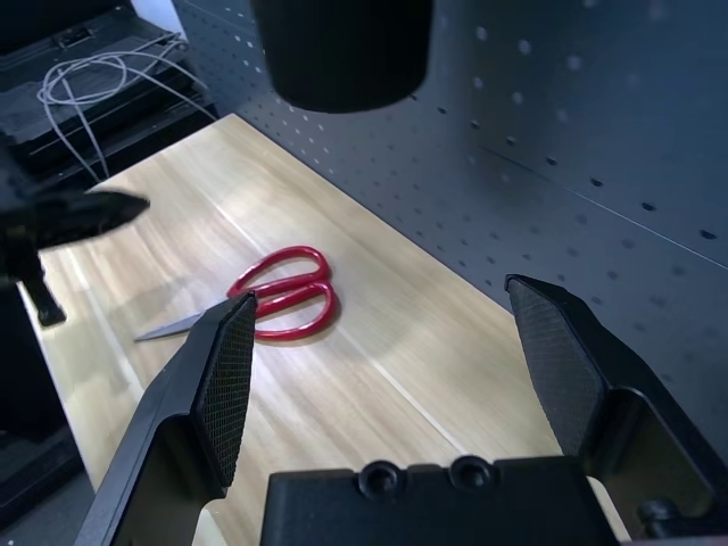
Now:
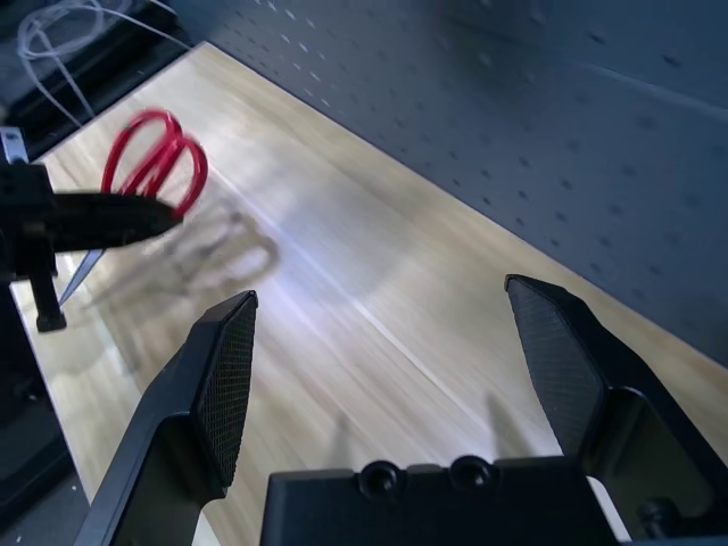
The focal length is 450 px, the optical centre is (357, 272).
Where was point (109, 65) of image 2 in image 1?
[125, 117]
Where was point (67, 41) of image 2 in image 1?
[89, 93]
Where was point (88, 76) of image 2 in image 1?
[102, 125]
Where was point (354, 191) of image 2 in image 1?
[371, 263]
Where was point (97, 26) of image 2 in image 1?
[120, 83]
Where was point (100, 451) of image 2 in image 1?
hidden
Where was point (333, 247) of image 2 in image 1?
[353, 310]
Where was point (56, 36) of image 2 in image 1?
[76, 86]
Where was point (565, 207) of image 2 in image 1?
hidden
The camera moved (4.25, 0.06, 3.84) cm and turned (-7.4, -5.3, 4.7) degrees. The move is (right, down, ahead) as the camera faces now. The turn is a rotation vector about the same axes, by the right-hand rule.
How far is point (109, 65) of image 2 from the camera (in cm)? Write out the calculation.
Same point in image 1: (125, 117)
Lens distortion: small
Corrected for the turn = (125, 117) rotated by (7.4, 5.3, -4.7) degrees = (151, 76)
Disparity in x = 151 - 109 = 42 px
Pixels from centre = 151 - 357 = -206 px
Depth = (focal length * move right - pixels from centre * move ahead) / disparity = (450 * 4.25 - (-206) * 3.84) / 42 = (1912.5 - (-791.04)) / 42 = 2703.54 / 42 = 64.4 cm
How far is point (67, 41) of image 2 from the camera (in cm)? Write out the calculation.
Same point in image 1: (89, 93)
Lens distortion: small
Corrected for the turn = (89, 93) rotated by (7.4, 5.3, -4.7) degrees = (113, 55)
Disparity in x = 113 - 67 = 46 px
Pixels from centre = 113 - 357 = -244 px
Depth = (focal length * move right - pixels from centre * move ahead) / disparity = (450 * 4.25 - (-244) * 3.84) / 46 = (1912.5 - (-936.96)) / 46 = 2849.46 / 46 = 61.9 cm
